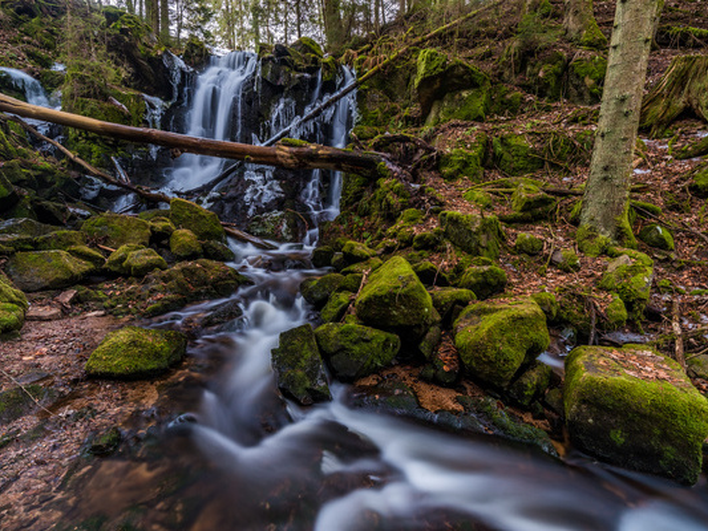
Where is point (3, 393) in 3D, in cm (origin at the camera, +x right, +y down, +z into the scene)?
(-316, 116, 289)

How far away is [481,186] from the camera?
666 centimetres

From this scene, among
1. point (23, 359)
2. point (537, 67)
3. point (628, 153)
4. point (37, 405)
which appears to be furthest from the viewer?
point (537, 67)

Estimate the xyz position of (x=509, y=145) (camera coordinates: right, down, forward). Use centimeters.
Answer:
(351, -271, 727)

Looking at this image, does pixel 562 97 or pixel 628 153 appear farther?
pixel 562 97

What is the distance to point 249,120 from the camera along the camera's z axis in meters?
14.2

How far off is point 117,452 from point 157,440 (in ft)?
0.98

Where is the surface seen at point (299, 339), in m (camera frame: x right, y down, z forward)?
(-0.65, 0.88, 3.82)

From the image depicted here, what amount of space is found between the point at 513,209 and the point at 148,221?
7.91 meters

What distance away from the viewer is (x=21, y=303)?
425cm

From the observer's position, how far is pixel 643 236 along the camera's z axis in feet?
15.8

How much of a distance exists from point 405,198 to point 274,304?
333cm

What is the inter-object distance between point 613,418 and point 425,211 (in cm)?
419

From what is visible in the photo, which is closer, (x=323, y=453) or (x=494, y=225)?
(x=323, y=453)

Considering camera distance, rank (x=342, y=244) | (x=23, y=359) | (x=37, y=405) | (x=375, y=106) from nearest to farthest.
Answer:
(x=37, y=405), (x=23, y=359), (x=342, y=244), (x=375, y=106)

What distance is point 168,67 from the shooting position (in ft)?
49.4

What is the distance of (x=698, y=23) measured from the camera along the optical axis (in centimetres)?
958

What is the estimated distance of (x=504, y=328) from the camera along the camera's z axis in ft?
10.5

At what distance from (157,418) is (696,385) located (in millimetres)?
5170

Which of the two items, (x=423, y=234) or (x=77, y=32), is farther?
(x=77, y=32)

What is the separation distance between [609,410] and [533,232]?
11.0 feet

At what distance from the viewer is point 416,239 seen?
5296mm

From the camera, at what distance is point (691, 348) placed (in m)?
3.43
